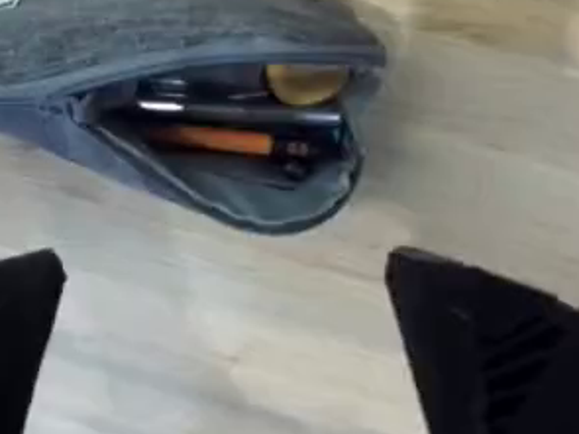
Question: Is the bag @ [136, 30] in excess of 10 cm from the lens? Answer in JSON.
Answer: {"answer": true}

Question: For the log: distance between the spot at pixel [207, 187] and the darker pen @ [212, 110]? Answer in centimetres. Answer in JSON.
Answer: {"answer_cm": 4.4}

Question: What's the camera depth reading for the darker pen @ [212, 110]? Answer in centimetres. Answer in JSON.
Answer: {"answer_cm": 33.6}

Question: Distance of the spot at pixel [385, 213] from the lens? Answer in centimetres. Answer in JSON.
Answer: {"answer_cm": 38.5}

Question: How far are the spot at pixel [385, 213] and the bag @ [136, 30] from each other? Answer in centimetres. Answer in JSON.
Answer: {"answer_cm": 16.8}

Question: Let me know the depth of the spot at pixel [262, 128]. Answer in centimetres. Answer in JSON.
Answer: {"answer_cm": 33.8}

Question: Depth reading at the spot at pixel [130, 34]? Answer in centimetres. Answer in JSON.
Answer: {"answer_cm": 28.1}

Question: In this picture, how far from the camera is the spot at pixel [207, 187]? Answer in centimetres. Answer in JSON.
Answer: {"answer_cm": 31.2}

